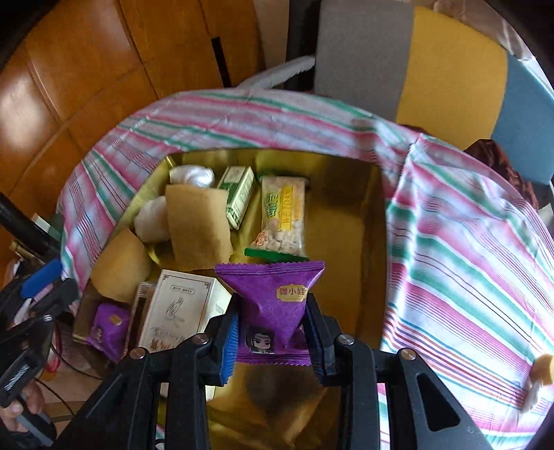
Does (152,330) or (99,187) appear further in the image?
(99,187)

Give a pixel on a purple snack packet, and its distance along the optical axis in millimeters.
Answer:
[274, 301], 100 millimeters

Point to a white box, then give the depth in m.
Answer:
(177, 308), 0.138 m

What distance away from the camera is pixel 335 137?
29.2 centimetres

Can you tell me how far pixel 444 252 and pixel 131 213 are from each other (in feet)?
1.223

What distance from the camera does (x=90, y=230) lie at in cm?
28.3

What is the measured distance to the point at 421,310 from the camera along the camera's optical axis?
0.160m

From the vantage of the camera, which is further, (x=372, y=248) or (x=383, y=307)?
(x=372, y=248)

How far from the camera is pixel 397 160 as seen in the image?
0.236 metres

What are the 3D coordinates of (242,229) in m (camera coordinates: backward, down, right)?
(-0.231, -0.013, -0.033)

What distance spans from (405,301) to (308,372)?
114mm

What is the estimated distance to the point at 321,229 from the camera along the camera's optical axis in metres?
0.219

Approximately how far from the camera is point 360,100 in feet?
2.141

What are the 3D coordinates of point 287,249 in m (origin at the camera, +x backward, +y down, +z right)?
(-0.191, 0.007, 0.014)

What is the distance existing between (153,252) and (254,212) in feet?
0.443

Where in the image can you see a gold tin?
(371,222)

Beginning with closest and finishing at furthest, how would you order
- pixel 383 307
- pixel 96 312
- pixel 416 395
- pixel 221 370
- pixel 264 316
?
pixel 416 395 → pixel 221 370 → pixel 264 316 → pixel 383 307 → pixel 96 312

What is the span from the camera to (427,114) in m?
0.509

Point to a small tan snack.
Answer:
[542,370]

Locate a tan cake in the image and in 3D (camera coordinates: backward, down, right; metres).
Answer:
(197,228), at (-0.168, -0.010, -0.061)

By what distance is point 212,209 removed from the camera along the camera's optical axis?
16.6 cm

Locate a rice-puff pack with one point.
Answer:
(282, 218)

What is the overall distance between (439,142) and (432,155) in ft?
0.203
